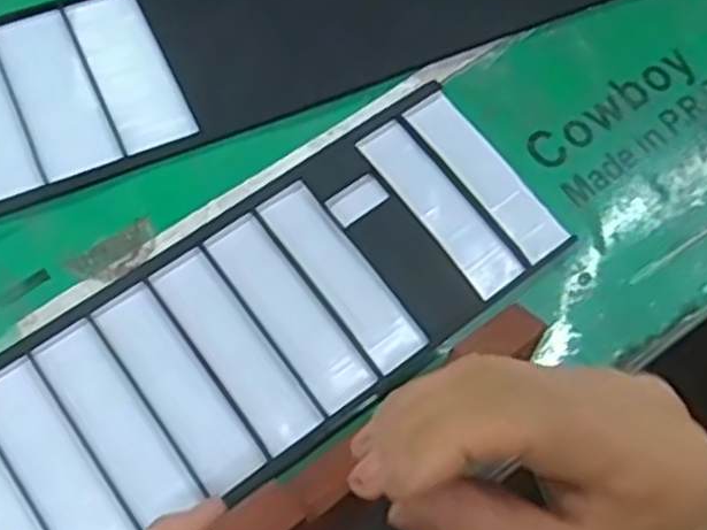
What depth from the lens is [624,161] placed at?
1.341ft

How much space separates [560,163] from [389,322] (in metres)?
0.116

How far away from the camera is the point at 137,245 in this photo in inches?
13.35

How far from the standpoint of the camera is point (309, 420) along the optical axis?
33.2 centimetres

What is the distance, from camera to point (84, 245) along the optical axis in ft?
1.086

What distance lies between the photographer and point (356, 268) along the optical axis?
359 millimetres

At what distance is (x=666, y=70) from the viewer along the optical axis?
0.430 m

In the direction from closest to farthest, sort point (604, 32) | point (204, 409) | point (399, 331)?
1. point (204, 409)
2. point (399, 331)
3. point (604, 32)

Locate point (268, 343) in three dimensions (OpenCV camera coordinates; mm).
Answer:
(-37, 32, 337)

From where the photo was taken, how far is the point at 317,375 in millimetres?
338

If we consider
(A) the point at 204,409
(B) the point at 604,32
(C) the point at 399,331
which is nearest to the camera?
(A) the point at 204,409

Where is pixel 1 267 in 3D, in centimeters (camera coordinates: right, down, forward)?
(-14.9, 0.2, 31.9)

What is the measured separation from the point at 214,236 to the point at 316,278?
0.156 ft

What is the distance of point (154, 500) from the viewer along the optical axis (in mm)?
304

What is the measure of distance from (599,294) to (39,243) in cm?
24.4

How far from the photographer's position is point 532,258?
378mm

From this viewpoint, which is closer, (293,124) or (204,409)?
(204,409)

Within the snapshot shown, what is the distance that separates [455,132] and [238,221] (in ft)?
0.368

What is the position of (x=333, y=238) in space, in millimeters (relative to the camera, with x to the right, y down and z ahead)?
(-11, -12, 360)

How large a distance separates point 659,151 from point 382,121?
0.132m

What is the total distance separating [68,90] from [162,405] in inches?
5.95

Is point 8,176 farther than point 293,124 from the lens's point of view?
No

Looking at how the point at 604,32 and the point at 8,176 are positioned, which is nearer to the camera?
the point at 8,176
